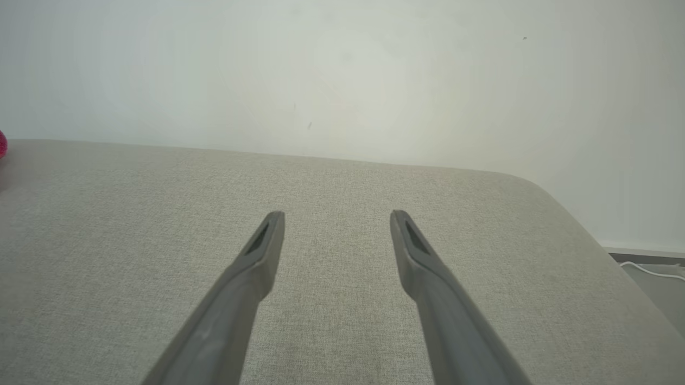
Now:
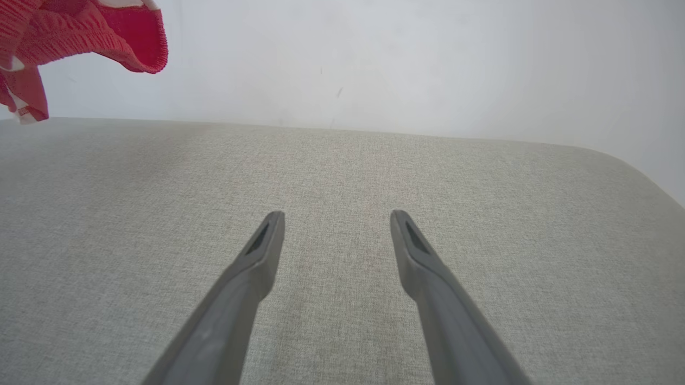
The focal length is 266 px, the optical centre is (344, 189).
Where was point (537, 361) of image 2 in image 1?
hidden
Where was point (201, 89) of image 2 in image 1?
[186, 118]
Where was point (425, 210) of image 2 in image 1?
[368, 219]
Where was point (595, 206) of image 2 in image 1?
[497, 217]
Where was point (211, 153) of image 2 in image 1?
[201, 175]
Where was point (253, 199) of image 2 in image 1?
[236, 211]
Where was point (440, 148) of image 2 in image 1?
[387, 173]
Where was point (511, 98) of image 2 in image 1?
[450, 133]
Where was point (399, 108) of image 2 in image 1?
[360, 139]
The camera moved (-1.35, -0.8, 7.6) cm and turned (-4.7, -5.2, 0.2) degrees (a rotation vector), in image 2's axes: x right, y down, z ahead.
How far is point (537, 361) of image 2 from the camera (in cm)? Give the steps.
Match in image 1: hidden, so can't triangulate
Estimated depth ~ 14.1 cm
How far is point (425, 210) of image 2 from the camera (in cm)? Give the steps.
Match in image 1: (368, 219)
Lens distortion: small
Corrected for the turn = (368, 219) rotated by (4.7, 5.2, -0.2) degrees = (392, 197)
Parallax in x = 392 - 425 = -33 px
Pixels from centre = 392 - 344 = 48 px
Depth = (focal length * move right - pixels from centre * move ahead) / parallax = (266 * (-1.35) - 48 * 7.6) / (-33) = (-359.1 - 364.8) / (-33) = -723.9 / (-33) = 21.9 cm
